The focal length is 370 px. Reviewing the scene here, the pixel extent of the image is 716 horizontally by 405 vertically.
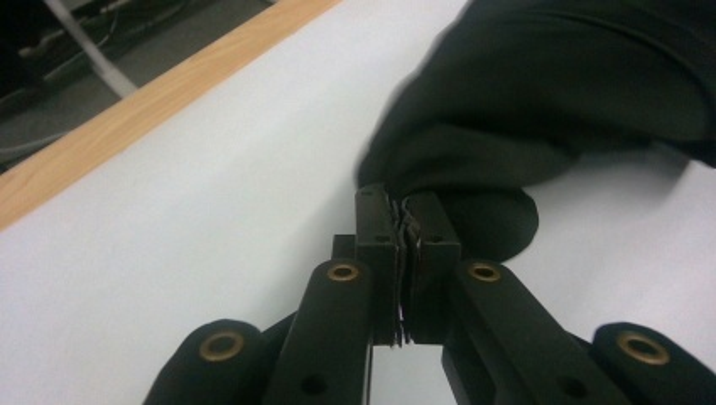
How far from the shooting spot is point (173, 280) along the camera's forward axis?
231 millimetres

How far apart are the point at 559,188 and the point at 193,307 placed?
24.5 centimetres

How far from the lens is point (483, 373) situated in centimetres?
6.1

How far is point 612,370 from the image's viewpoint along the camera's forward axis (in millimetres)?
54

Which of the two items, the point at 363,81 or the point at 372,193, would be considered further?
the point at 363,81

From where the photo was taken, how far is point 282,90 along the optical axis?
32.4cm

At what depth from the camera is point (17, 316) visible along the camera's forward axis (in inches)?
8.96

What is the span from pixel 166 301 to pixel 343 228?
11.8 cm

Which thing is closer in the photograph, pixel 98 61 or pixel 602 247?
pixel 602 247

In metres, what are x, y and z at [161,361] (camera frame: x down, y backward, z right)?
(0.090, -0.203, -0.109)

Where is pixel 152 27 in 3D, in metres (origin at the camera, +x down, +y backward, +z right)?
(-0.744, -1.547, -0.868)

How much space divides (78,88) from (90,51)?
0.561ft

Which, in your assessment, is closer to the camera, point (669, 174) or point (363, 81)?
point (669, 174)

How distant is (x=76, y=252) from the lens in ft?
0.823

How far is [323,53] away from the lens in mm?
348

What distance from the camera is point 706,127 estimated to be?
0.180m

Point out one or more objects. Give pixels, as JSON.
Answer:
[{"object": "cloth", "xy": [539, 110]}]

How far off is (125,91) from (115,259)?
52.39 inches
